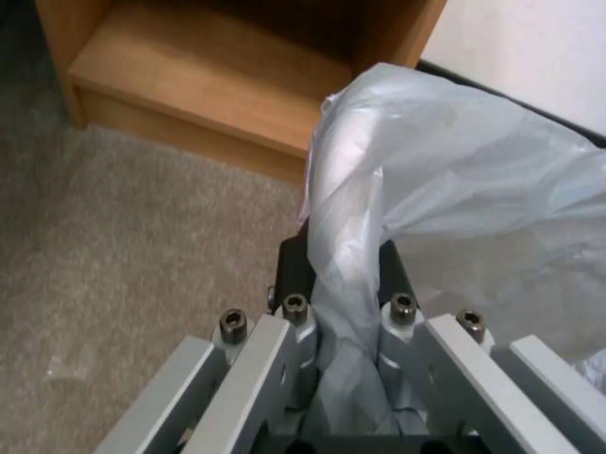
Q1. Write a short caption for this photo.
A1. Gripper holding a plastic bag

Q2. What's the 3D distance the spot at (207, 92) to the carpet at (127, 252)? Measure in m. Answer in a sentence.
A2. The spot at (207, 92) and the carpet at (127, 252) sit about 0.19 meters from each other.

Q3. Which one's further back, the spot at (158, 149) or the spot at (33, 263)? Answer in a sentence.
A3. In terms of distance to the camera, between the spot at (158, 149) and the spot at (33, 263) the larger belongs to the spot at (158, 149).

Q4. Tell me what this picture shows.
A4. A gripper with grey metal jaws holds a translucent whitish plastic bag above a carpeted floor, with a wooden shelf unit behind it and a pale flat surface at the upper right.

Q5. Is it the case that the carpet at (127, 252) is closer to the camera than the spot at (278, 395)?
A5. no

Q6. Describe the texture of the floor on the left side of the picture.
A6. Speckled, short-pile carpet

